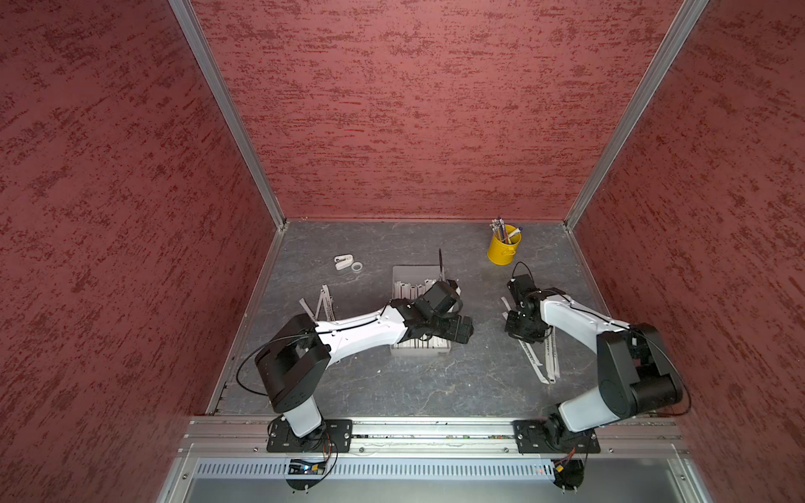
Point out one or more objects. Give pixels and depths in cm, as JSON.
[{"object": "pens in yellow cup", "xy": [497, 224], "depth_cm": 97.8}, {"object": "aluminium front rail", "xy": [651, 435], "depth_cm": 77.5}, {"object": "yellow pen holder cup", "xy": [500, 253], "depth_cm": 105.1}]
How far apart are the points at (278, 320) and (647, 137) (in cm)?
123.0
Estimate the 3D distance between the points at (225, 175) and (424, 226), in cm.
69.6
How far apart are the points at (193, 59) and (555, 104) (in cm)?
99.3
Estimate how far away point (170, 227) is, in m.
0.702
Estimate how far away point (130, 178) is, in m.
0.600
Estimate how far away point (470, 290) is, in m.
1.029
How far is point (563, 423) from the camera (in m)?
0.650
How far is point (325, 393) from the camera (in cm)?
82.3
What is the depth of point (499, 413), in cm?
79.4
